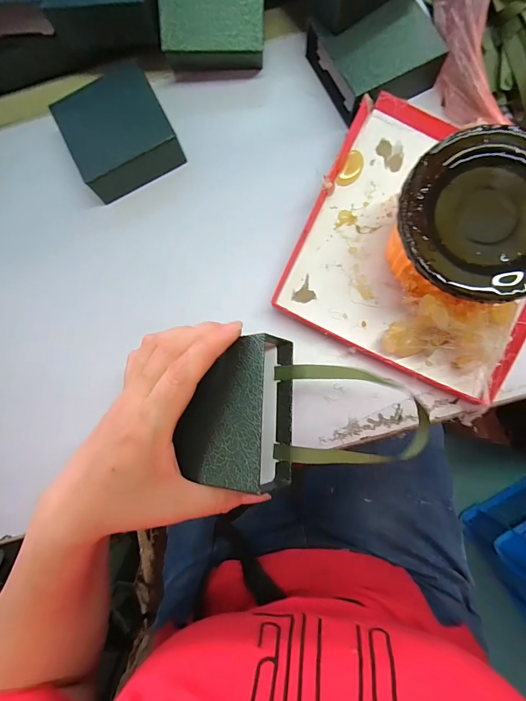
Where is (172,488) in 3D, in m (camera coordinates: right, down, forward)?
(-0.054, 0.082, 0.208)

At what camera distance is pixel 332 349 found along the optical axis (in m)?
0.30

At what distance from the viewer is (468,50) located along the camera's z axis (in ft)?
0.94

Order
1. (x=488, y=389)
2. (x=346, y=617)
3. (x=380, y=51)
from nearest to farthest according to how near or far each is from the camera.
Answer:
(x=346, y=617) < (x=488, y=389) < (x=380, y=51)

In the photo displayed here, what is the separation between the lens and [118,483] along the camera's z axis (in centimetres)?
20.5

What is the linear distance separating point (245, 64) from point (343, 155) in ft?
0.50

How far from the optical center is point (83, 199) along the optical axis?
0.39 m

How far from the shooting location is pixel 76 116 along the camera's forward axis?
0.32 metres

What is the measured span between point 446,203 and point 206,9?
27.3cm

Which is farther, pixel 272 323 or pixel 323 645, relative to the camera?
pixel 272 323

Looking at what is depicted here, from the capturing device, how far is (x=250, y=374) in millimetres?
210

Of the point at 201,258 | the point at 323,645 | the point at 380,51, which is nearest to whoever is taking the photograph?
the point at 323,645

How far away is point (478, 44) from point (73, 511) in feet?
1.51

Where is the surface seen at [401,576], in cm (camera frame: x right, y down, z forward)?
(13.9, 22.7, 35.0)

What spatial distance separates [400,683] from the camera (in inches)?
7.54

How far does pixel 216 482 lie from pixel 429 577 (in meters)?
0.30

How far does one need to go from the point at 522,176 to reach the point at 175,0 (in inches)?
12.62

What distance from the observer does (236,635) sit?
8.80 inches

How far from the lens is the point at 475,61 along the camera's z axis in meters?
0.29

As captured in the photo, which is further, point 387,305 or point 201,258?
point 201,258

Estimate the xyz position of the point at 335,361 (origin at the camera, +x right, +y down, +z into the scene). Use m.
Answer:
(0.063, 0.009, 0.301)

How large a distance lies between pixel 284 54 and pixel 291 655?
494 mm

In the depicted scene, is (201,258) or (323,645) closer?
(323,645)
